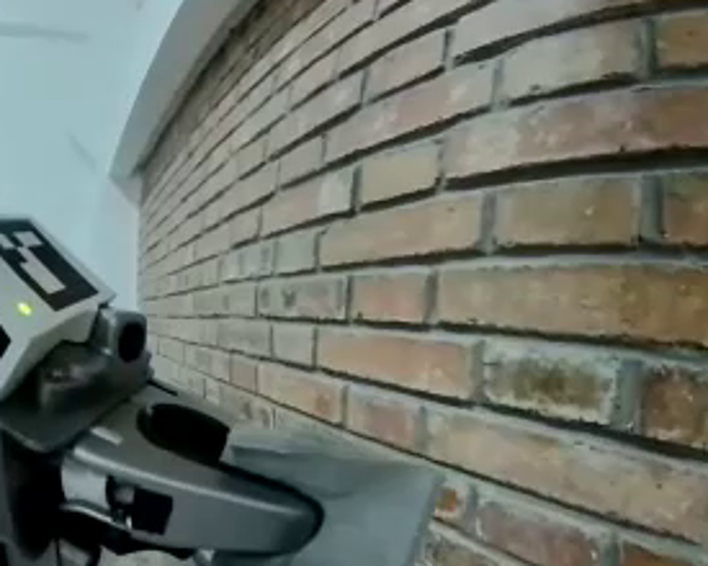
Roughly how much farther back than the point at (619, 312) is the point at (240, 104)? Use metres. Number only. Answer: 0.598
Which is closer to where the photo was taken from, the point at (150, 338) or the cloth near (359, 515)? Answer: cloth near (359, 515)
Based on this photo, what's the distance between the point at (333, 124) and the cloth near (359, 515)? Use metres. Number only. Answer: 0.456
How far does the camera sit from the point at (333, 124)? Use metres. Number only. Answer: 0.502
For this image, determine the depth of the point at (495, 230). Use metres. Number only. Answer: 0.290
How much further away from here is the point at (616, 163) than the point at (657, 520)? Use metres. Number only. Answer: 0.064
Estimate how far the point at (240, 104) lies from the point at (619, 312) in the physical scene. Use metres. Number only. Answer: 0.796
